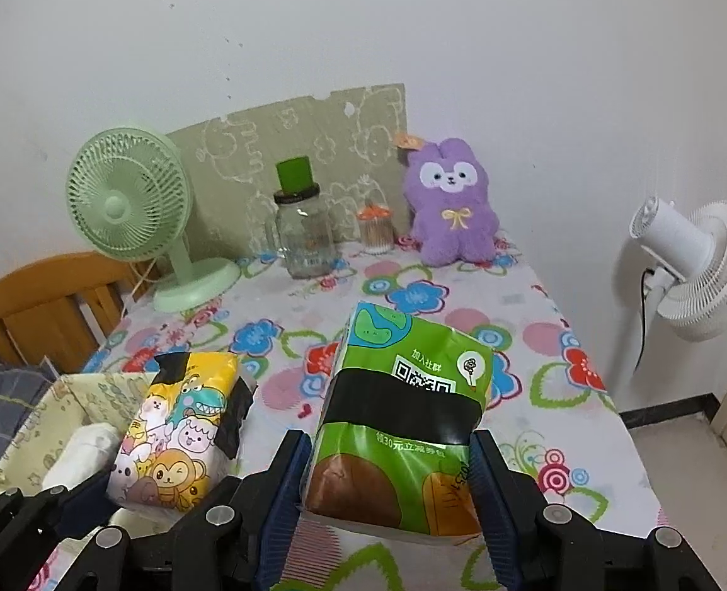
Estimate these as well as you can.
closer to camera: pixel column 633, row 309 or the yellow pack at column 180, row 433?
The yellow pack at column 180, row 433

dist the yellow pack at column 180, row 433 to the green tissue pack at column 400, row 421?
Roughly 85 mm

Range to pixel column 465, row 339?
Roughly 131 mm

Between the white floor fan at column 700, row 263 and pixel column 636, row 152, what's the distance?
Roughly 260 mm

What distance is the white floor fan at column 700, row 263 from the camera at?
Roughly 491 mm

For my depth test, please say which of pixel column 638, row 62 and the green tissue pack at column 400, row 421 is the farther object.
Pixel column 638, row 62

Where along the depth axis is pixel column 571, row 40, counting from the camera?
Roughly 513 mm

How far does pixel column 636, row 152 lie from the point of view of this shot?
Roughly 601 mm

